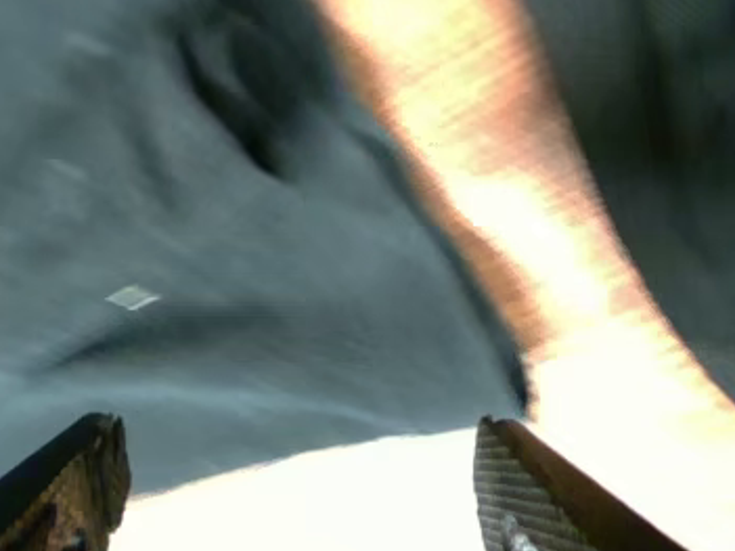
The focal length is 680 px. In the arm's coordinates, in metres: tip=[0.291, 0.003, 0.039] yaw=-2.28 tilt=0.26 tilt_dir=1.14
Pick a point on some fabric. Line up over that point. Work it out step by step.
Fabric: pixel (24, 200)
Where the gripper would land: (361, 253)
Gap right in the picture: about -0.079 m
Gap up in the picture: about 0.001 m
Picture right, in the arm's axes = (cos(yaw), sin(yaw)) = (cos(-2.28), sin(-2.28)) = (-0.651, -0.759)
Picture up, in the arm's axes = (-sin(yaw), cos(yaw)) = (0.759, -0.651)
Move = gap right * picture right + gap up * picture up = -0.079 * (-0.651, -0.759) + 0.001 * (0.759, -0.651) = (0.052, 0.059) m
Goal = tip + move = (0.291, 0.003) + (0.052, 0.059) = (0.343, 0.062) m
Distance to move = sqrt(0.052^2 + 0.059^2) = 0.079 m
Already lined up (within 0.02 m)? 0.079 >= 0.02, so no
